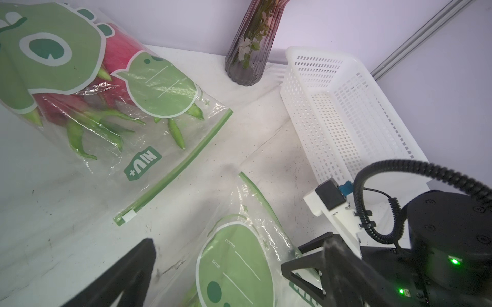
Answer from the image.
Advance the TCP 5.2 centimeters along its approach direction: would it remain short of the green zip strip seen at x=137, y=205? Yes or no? yes
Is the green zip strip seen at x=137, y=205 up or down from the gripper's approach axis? down
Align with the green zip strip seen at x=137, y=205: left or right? left
